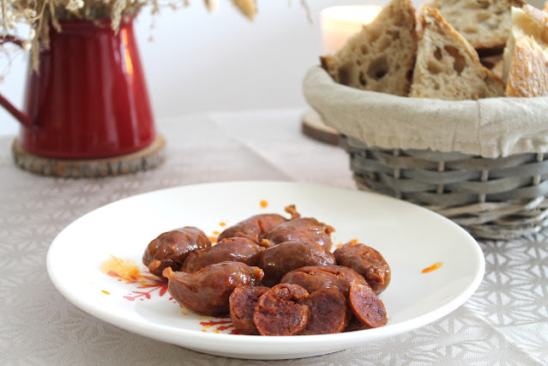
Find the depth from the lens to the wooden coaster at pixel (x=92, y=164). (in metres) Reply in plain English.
Roughly 0.825m.
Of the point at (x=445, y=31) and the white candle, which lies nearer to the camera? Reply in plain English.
The point at (x=445, y=31) sits closer.
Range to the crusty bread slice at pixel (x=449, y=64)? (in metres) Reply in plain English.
Maybe 0.683m.
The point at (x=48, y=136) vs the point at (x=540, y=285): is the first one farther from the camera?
Yes.
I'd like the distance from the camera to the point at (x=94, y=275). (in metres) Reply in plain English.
It's 0.575m away.
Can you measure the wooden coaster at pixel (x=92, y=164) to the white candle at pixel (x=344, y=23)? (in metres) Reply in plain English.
Around 0.295m.
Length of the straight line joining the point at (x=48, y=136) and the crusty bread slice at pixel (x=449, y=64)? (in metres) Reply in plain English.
0.357m
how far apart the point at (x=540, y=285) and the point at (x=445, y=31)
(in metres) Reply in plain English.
roughly 0.198m
